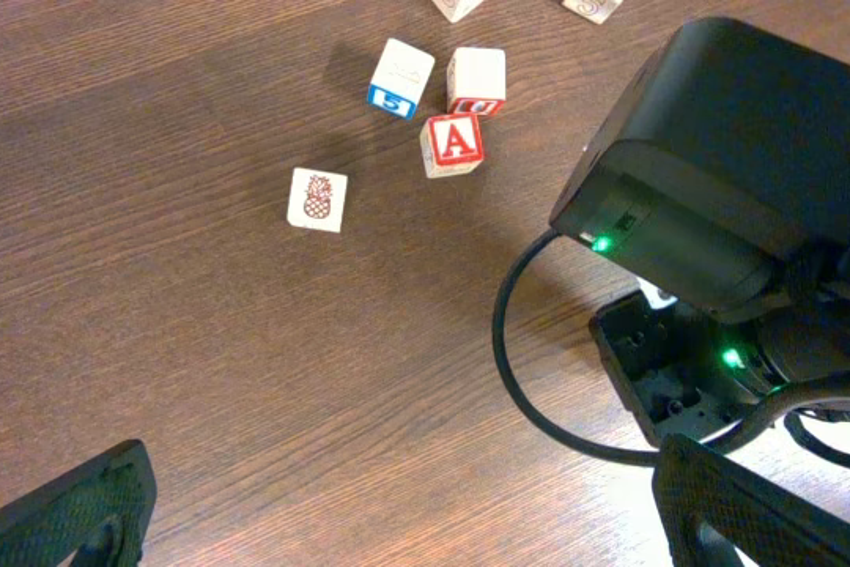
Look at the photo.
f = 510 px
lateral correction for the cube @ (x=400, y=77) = 0.4 centimetres left.
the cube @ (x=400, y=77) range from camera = 29.9 centimetres.
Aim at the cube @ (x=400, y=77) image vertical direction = Up.
